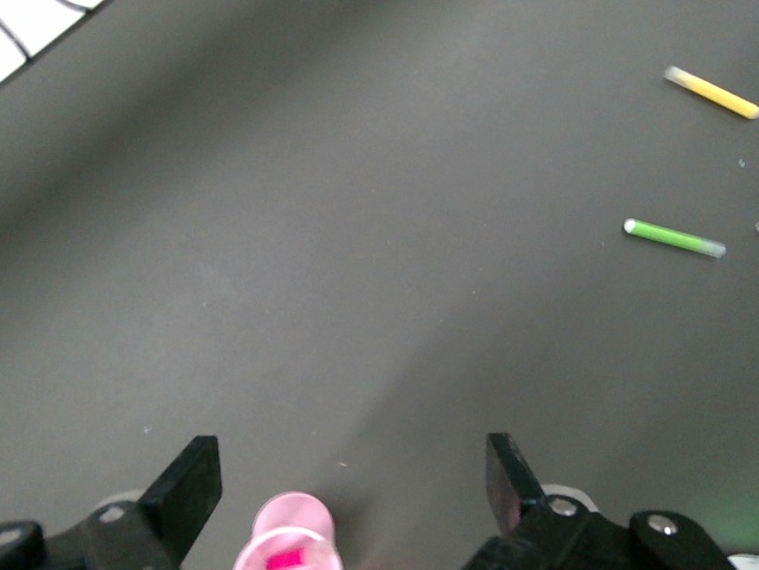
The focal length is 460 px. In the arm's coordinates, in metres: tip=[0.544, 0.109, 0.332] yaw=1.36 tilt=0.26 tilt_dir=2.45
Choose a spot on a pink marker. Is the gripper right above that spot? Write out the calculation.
Pink marker: at (317, 552)
Spot straight below the gripper: (337, 391)
Error right in the picture ~ -0.020 m
Error up in the picture ~ -0.134 m
Picture right, in the arm's axes = (cos(yaw), sin(yaw)) = (cos(1.36), sin(1.36)) = (0.209, 0.978)
Picture up, in the arm's axes = (-sin(yaw), cos(yaw)) = (-0.978, 0.209)
Move = error right * picture right + error up * picture up = -0.020 * (0.209, 0.978) + (-0.134) * (-0.978, 0.209) = (0.127, -0.048) m
New position = tip + move = (0.544, 0.109) + (0.127, -0.048) = (0.671, 0.061) m
Length of the move = sqrt(0.127**2 + (-0.048)**2) = 0.136 m
Lined up (within 0.02 m)? 0.136 >= 0.02, so no
